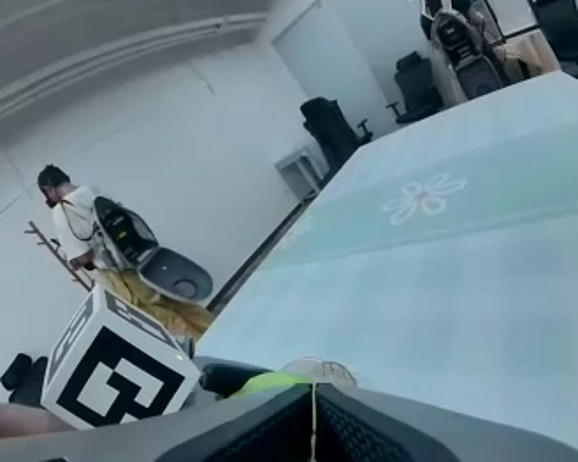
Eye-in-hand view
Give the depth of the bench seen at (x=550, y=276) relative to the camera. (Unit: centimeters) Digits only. 16.7
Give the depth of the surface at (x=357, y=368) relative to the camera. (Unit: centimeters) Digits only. 23.9
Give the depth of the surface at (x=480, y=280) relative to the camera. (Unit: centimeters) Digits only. 22.3
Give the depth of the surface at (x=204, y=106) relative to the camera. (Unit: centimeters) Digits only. 321.0
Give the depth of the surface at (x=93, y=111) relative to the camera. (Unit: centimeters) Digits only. 247.2
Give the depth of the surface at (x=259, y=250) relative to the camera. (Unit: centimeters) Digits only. 345.3
